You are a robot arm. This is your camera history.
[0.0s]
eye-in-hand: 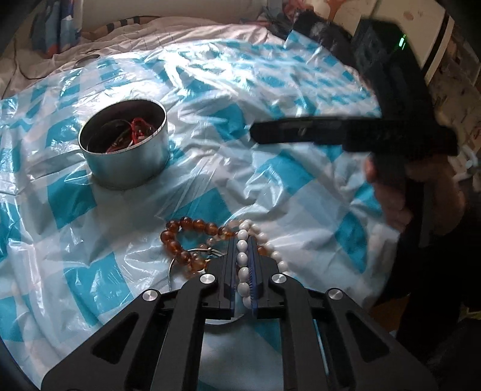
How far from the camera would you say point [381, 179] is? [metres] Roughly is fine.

0.12 m.

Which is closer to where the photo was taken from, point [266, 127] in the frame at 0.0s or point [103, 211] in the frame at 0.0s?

Point [266, 127] in the frame at 0.0s is the nearer one.

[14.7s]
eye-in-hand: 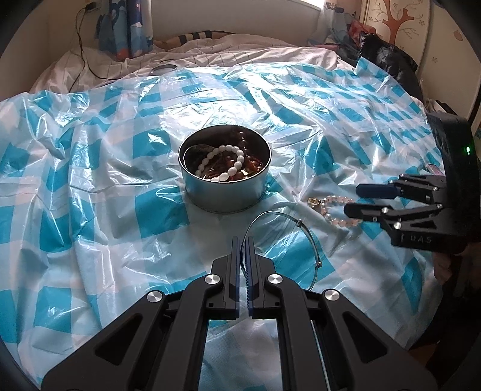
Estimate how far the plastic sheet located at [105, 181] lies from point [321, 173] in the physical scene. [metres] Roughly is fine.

The distance is about 0.28 m.

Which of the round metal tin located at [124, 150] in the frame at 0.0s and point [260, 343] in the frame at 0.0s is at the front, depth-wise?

Point [260, 343] in the frame at 0.0s is closest.

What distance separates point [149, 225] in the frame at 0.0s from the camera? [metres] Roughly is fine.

Somewhere near 0.15 m.

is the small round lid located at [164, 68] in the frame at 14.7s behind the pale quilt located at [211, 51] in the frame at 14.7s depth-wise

No.

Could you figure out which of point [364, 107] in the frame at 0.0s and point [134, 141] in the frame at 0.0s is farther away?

Point [364, 107] in the frame at 0.0s is the more distant one.

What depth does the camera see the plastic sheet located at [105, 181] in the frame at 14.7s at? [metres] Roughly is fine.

I'd estimate 0.18 m.

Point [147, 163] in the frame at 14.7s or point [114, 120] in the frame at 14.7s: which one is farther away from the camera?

It would be point [114, 120] in the frame at 14.7s.

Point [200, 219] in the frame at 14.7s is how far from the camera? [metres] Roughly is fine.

0.19 m, roughly.

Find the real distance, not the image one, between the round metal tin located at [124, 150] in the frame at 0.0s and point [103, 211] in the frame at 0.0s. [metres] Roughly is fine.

I'd say 0.07 m.

